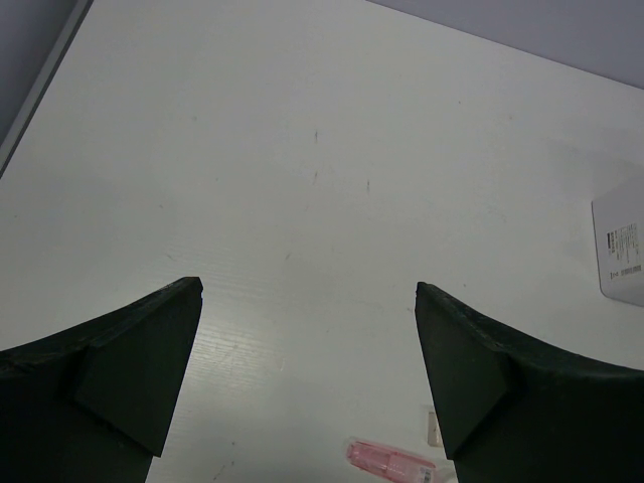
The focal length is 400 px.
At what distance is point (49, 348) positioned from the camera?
8.0cm

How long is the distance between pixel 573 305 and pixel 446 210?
19.2cm

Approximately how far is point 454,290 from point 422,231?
0.249 ft

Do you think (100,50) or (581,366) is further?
(100,50)

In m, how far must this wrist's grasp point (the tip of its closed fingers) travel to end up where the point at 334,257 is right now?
0.279

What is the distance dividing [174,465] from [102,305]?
0.154 m

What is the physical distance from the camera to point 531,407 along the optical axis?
66 millimetres

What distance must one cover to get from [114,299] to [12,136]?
0.698 ft

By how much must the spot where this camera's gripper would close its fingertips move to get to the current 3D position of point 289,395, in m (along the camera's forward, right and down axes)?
(0.219, -0.025, 0.124)

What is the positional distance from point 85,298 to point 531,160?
56.6cm

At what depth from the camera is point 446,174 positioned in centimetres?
50.1

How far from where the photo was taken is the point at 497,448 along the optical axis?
0.080 metres

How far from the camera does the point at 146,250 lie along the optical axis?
15.17 inches

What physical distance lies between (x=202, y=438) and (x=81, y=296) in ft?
0.554

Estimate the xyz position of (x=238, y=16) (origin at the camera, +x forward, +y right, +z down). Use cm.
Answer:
(51.5, -10.9, -30.1)

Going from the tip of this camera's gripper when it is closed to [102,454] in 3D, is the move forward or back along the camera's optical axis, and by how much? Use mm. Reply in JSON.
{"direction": "back", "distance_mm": 64}

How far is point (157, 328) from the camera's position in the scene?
11.2 cm

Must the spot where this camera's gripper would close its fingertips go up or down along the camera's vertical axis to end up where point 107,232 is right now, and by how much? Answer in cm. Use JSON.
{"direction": "up", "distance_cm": 2.9}

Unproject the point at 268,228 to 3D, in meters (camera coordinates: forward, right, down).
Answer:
(0.422, -0.057, -0.017)

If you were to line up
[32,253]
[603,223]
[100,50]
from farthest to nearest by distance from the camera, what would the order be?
[603,223], [100,50], [32,253]

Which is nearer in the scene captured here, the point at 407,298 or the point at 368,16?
the point at 407,298

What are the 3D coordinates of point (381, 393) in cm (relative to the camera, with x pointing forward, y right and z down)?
(38.8, 5.9, 14.7)

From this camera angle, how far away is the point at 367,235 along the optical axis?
445 millimetres

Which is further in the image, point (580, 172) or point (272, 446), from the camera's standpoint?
point (580, 172)

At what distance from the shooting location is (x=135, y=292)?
370 mm

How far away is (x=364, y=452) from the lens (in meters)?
0.361

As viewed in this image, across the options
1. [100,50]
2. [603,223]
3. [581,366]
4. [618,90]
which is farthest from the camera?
[618,90]
